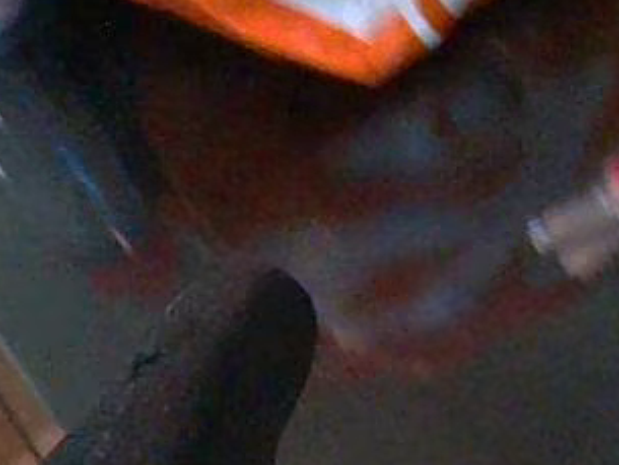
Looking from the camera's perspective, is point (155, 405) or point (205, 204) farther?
point (205, 204)

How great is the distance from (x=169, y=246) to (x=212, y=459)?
0.247 metres

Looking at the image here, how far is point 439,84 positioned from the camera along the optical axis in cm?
32.2

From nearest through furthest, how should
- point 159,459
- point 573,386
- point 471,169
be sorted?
point 159,459 < point 573,386 < point 471,169

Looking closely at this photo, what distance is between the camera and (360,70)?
31.3cm

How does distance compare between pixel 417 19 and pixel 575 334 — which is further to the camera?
pixel 417 19

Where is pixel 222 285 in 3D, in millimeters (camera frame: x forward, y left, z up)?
(91, 9, -6)

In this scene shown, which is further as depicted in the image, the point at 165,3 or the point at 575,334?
the point at 165,3

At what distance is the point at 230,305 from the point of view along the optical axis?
0.281 feet

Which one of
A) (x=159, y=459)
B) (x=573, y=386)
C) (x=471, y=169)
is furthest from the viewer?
(x=471, y=169)

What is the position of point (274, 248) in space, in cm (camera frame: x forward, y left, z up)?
(30.1, 1.2, -0.6)

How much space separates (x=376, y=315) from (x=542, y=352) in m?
0.056

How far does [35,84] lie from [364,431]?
223mm

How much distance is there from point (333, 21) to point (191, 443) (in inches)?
9.92

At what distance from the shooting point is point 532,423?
0.785ft

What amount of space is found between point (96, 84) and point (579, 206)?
213mm

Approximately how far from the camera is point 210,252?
308 millimetres

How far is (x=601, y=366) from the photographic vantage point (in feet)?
0.796

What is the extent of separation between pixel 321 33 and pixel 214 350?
241mm

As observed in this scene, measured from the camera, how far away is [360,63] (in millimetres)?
313

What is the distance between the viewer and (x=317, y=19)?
0.300 metres

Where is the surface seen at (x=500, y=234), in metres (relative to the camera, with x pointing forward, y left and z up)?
(0.277, -0.065, -0.001)

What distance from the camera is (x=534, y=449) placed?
0.235 m
